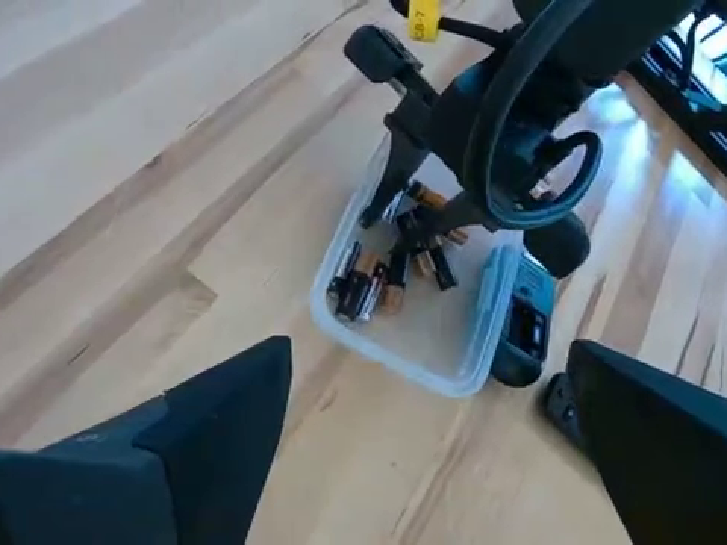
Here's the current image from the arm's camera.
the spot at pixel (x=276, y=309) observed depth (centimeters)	30.9
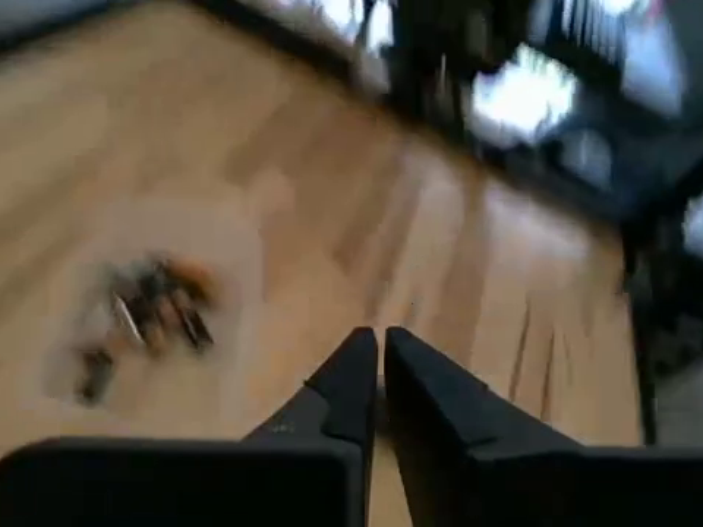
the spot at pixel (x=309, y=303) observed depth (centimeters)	40.3
